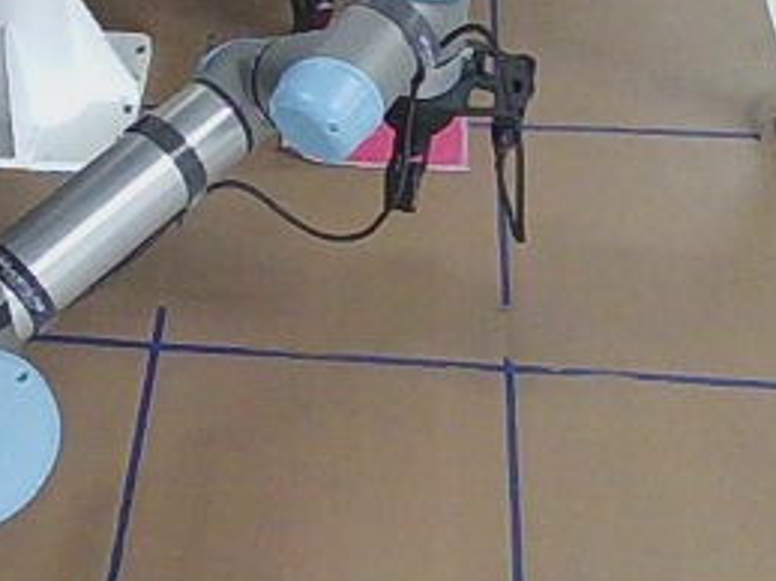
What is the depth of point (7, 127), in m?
1.434
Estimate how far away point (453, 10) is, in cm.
83.5
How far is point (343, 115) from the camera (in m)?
0.798
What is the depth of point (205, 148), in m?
0.879
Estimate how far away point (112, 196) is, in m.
0.848
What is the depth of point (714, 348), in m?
1.259
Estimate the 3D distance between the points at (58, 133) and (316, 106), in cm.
72.6
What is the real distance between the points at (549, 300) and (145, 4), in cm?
76.5
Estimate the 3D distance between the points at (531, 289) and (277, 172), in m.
0.358
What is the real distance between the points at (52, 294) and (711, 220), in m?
0.892
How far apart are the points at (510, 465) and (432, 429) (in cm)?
9.1
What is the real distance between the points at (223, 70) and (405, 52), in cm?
16.6
